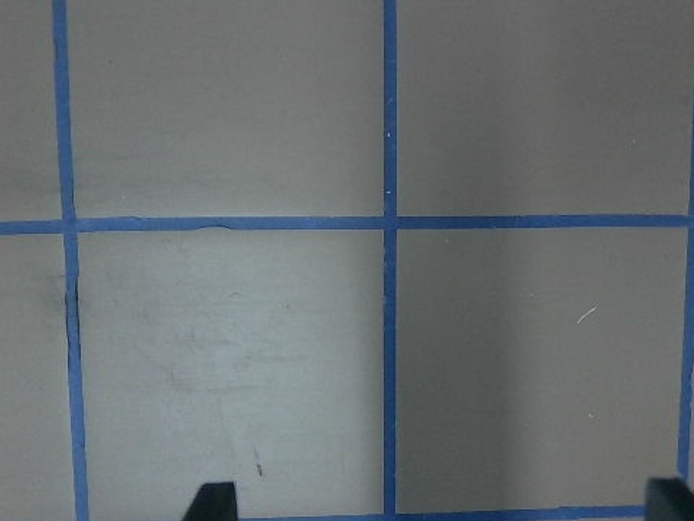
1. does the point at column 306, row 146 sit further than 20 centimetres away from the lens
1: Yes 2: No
1
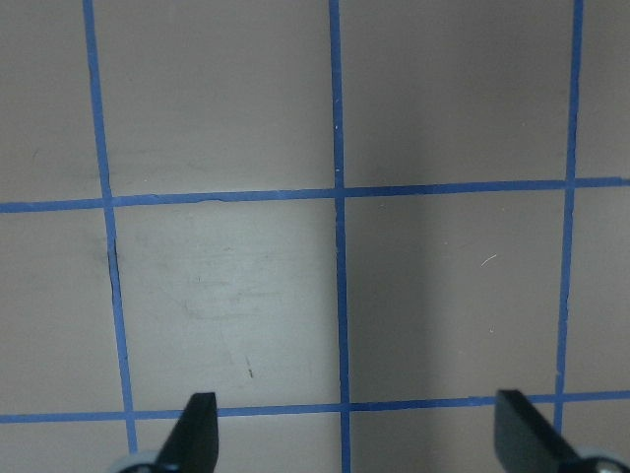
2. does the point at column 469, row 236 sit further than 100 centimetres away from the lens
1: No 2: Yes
1
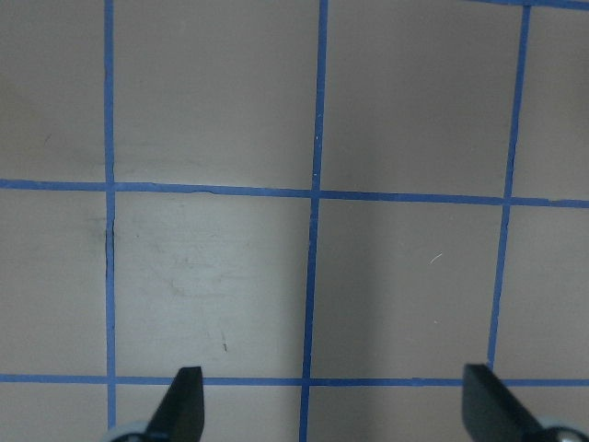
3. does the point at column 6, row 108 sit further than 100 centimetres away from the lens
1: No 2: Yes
1
